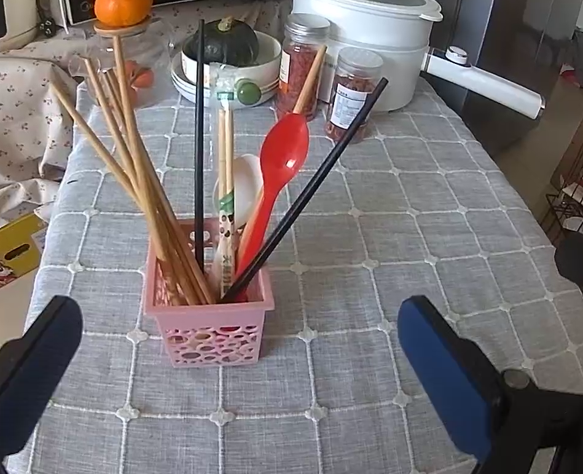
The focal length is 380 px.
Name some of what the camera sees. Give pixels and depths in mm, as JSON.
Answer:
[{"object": "white pot", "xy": [366, 21], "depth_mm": 423}, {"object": "white spoon", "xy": [248, 181], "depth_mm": 234}, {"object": "red spoon", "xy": [279, 169], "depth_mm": 222}, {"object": "grey checked tablecloth", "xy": [316, 421], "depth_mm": 266}]

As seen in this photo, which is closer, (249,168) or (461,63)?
(249,168)

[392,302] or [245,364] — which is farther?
[392,302]

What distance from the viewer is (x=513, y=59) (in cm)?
69.0

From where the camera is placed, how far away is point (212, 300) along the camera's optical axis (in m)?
0.262

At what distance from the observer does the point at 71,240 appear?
0.338m

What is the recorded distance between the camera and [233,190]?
0.233 meters

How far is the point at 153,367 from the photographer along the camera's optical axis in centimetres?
27.6

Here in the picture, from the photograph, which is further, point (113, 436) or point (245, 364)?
point (245, 364)

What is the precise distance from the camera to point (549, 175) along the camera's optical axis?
107.4cm

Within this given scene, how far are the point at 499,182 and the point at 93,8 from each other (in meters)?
0.654

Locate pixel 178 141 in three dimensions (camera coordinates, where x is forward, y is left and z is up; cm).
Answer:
(45.7, 14.4, 12.1)

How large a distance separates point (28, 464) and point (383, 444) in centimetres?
27.0

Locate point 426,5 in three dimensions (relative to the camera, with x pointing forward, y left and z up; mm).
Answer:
(444, -206, 319)

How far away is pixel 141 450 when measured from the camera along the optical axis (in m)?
0.229

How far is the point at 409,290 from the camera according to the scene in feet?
1.171

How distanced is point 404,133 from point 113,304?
1.468ft

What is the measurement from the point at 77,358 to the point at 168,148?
11.14 inches
